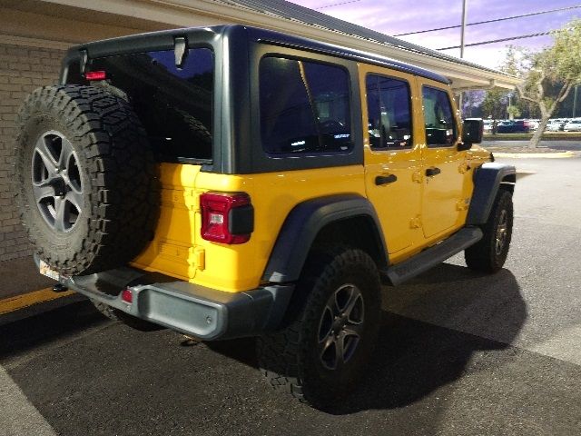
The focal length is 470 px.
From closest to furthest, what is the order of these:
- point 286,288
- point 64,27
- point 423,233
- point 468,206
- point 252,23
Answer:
point 286,288 → point 423,233 → point 468,206 → point 64,27 → point 252,23

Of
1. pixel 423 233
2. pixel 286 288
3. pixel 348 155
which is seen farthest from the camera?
pixel 423 233

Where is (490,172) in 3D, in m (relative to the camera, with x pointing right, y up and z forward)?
(1.98, 0.45, 4.67)

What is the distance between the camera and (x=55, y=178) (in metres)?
2.43

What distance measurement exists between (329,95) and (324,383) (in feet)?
5.38

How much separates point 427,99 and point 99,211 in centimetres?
279

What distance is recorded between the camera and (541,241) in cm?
649

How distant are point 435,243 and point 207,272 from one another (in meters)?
2.43

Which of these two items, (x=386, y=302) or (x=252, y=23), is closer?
(x=386, y=302)

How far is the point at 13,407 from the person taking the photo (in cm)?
269

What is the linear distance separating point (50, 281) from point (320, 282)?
3.38 meters

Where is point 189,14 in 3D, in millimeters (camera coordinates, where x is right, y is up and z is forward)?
(-1262, 2541, 5887)

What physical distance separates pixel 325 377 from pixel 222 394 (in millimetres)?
648

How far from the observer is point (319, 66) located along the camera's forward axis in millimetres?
2697

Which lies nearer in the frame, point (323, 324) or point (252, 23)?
point (323, 324)

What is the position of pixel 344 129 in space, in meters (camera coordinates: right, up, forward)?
(0.33, 0.54, 2.87)

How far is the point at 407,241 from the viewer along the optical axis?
3.53 meters

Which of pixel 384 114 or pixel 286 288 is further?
pixel 384 114

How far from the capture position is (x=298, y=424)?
8.37 feet

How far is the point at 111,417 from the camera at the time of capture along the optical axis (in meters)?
2.60

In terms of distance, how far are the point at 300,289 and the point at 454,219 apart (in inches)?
94.0

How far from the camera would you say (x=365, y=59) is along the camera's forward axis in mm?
3049

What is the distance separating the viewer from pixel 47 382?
116 inches
